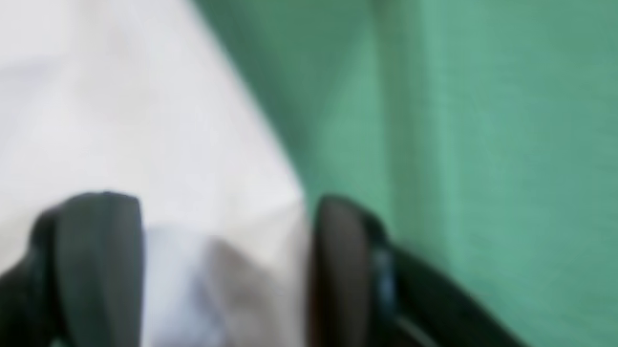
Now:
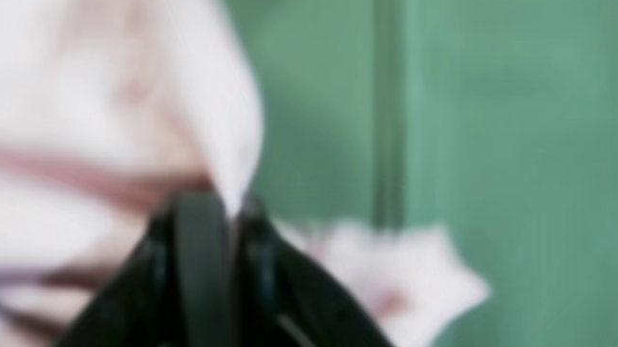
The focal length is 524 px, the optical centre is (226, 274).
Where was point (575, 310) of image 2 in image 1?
out of view
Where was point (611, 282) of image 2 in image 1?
out of view
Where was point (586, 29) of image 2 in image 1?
out of view
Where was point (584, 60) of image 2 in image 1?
out of view
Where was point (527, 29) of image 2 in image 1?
out of view
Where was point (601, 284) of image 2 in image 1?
out of view
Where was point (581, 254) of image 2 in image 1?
out of view
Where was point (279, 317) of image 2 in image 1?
on the gripper
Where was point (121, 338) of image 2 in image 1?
on the gripper
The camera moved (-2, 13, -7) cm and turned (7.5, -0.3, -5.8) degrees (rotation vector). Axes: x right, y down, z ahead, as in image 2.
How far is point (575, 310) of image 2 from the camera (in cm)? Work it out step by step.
Same point in image 1: out of view, so can't triangulate
Estimated depth ≈ 14.6 cm
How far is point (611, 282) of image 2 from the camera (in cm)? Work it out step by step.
Same point in image 1: out of view, so can't triangulate
Estimated depth ≈ 14.9 cm
